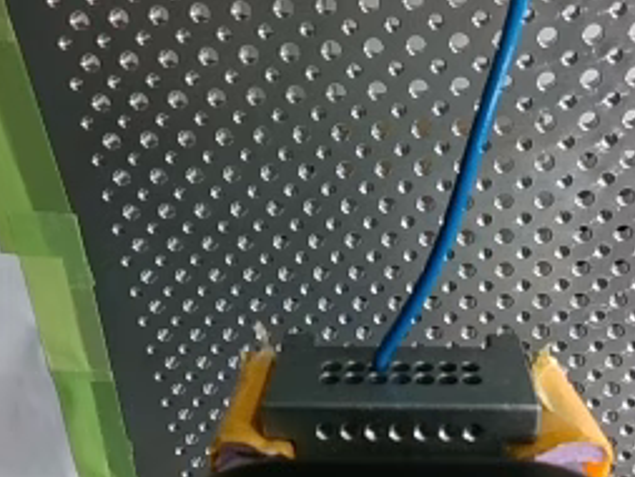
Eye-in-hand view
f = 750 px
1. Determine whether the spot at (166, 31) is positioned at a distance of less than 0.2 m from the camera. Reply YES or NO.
NO
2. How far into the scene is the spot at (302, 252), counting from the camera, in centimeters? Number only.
41.5
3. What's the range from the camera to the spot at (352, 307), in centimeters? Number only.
42.5
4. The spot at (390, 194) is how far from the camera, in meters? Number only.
0.390
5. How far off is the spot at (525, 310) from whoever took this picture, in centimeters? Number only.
40.6
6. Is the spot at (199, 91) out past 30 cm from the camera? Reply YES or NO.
YES
